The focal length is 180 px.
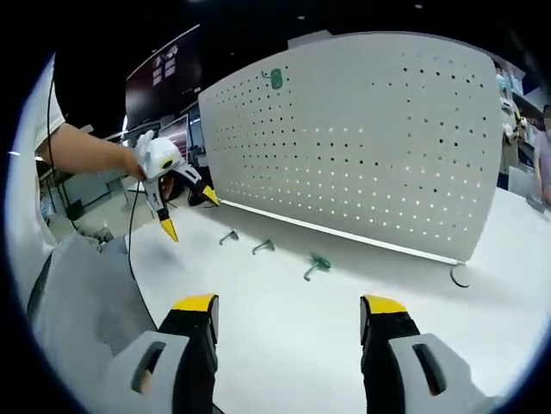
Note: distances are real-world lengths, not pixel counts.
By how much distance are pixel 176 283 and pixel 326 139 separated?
36.9cm

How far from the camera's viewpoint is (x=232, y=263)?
1.036ft

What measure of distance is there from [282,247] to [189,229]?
0.272 metres

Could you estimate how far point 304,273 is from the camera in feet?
0.914

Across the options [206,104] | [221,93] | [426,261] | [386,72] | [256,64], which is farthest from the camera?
[206,104]

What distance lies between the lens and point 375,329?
0.067 meters

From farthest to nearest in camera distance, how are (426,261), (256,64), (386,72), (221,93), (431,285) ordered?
(221,93)
(256,64)
(426,261)
(431,285)
(386,72)

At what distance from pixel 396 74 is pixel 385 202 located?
0.685 ft

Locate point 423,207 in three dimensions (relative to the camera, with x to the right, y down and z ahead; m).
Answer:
(0.221, -0.008, 0.231)

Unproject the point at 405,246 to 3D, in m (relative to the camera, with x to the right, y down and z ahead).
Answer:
(0.218, 0.062, 0.276)

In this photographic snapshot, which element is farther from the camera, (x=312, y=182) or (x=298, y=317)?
(x=312, y=182)

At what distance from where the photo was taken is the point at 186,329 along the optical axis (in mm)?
65

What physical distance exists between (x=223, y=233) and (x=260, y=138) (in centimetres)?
23.4

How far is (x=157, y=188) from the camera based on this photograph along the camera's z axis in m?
0.279

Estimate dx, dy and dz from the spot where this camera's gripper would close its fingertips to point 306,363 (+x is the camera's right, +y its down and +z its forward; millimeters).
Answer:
(11, 110, 20)

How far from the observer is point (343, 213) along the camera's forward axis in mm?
331

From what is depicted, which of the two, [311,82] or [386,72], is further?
[311,82]

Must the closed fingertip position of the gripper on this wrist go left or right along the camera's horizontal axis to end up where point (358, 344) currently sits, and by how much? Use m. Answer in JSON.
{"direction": "right", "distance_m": 0.074}

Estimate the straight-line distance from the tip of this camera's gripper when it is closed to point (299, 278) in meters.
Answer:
0.151

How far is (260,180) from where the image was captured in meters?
0.430

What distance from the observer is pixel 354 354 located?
147mm

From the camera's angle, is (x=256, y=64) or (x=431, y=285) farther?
(x=256, y=64)

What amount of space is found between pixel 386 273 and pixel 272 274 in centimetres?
18.5

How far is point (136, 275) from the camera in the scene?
28.1 centimetres

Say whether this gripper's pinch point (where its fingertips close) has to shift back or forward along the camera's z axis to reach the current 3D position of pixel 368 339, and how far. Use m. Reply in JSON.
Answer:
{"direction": "back", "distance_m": 0.058}

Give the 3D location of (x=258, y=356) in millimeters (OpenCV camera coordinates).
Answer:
(-31, 166, 159)

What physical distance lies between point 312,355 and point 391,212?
0.248 m
